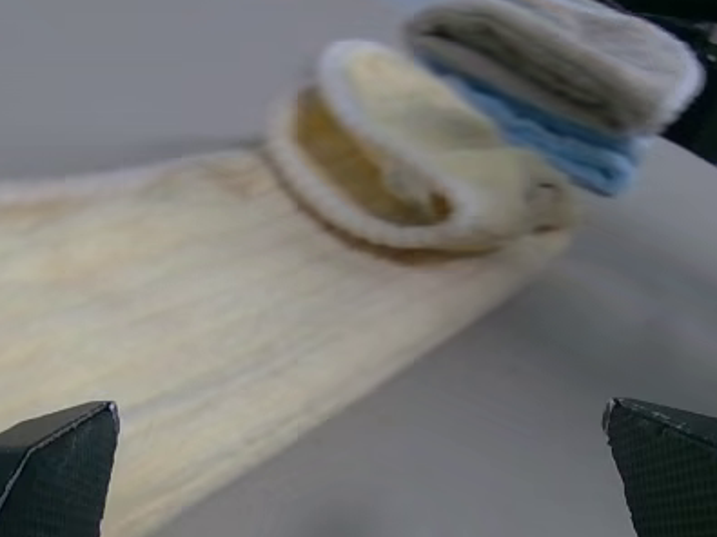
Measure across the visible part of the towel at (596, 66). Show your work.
Physical span ≈ 15.3 cm
Edge pixels: (443, 2), (687, 104)
Span in pixels = sqrt((687 - 443)^2 + (104 - 2)^2) = 264 px
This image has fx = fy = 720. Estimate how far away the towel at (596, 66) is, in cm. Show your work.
Depth = focal length * physical span / span in pixels = 720 * 15.3 / 264 = 41.7 cm
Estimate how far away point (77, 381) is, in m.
0.177
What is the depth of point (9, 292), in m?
0.192
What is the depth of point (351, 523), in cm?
17.5
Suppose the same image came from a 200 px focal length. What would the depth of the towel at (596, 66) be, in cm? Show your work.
Depth = focal length * physical span / span in pixels = 200 * 15.3 / 264 = 11.6 cm
